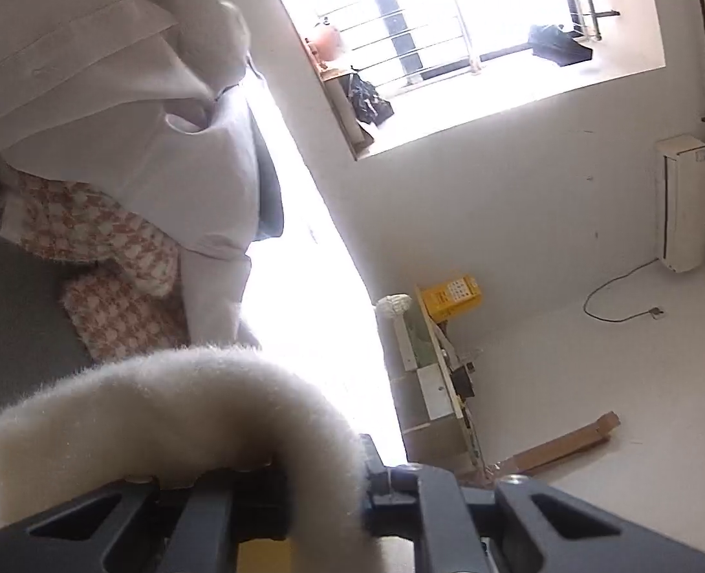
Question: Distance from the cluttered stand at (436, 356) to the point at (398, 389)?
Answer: 22.1 cm

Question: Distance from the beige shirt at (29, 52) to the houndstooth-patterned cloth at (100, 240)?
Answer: 11.4 cm

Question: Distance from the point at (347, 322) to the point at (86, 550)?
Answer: 97.6 cm

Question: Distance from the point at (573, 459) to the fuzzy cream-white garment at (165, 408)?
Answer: 222.2 cm

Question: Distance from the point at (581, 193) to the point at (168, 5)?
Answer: 243.3 cm

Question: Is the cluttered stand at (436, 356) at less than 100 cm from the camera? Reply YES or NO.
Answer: NO

